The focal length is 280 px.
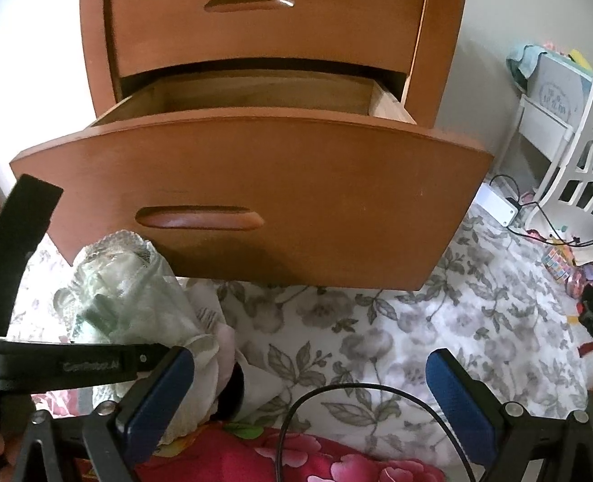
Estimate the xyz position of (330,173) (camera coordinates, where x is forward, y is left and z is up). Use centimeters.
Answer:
(16.0, -2.0, 4.0)

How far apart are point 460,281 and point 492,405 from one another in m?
0.40

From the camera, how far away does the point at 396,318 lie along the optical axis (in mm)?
350

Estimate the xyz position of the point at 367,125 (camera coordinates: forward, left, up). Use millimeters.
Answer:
(137, -37, 63)

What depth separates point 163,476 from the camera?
4.07 inches

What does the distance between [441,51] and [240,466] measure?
43.1 centimetres

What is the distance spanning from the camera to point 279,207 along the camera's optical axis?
0.18 m

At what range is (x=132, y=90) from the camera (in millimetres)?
315

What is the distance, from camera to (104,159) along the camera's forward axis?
0.15m

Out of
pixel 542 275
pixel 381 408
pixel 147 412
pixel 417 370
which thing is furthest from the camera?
pixel 542 275

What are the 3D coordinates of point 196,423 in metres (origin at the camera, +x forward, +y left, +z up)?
(0.160, 0.074, -0.130)

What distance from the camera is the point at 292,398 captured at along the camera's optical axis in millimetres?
276

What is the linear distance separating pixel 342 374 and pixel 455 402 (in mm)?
244

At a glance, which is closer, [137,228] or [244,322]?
[137,228]

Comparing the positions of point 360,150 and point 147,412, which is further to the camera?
point 360,150

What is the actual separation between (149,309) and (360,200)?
6.35 inches

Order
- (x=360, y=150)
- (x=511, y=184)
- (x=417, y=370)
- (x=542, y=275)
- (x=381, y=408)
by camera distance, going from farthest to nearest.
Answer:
(x=511, y=184) → (x=542, y=275) → (x=417, y=370) → (x=381, y=408) → (x=360, y=150)

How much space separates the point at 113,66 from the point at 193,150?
0.923 feet

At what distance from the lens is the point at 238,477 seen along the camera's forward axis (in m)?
0.12

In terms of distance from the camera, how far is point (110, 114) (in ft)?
0.86

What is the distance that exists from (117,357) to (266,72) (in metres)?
0.42

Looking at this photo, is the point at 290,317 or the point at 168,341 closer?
the point at 168,341

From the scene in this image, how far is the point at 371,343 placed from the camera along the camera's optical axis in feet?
1.07
